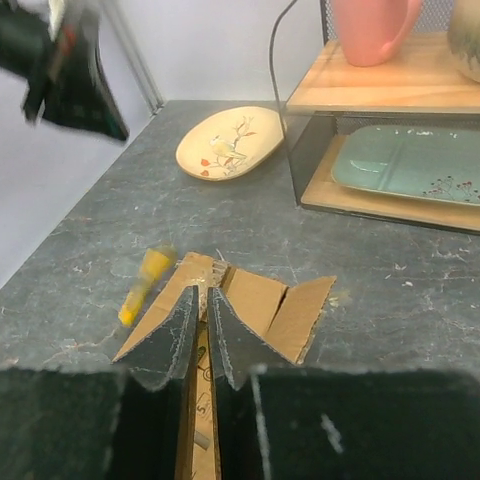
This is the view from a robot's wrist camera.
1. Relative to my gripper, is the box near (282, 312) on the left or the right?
Right, I think.
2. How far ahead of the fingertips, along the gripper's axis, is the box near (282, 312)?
Roughly 8.1 cm ahead of the tips.
